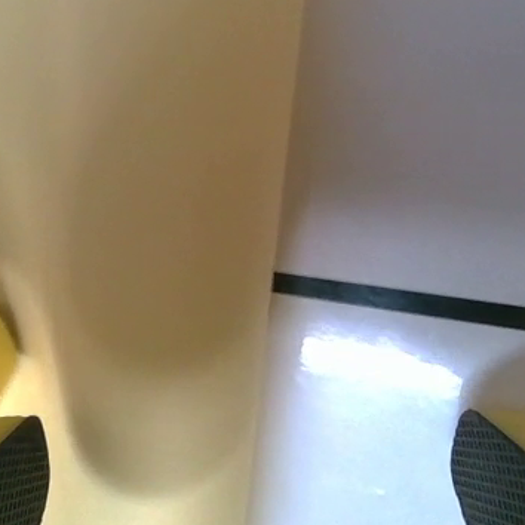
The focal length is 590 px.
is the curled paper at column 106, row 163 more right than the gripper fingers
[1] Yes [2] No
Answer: [2]
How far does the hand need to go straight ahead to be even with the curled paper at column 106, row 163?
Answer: 0.029 m
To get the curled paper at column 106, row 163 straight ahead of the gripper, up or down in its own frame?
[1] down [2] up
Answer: [2]
